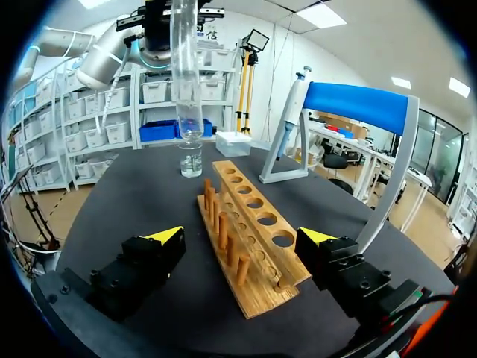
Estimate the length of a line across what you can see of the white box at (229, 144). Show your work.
True span ≈ 13.7 cm
Edges: (215, 144), (250, 144)
Span in the image = 250 − 215 = 35 px
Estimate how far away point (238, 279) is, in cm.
14.1
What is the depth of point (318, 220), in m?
0.28
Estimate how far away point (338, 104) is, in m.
0.23
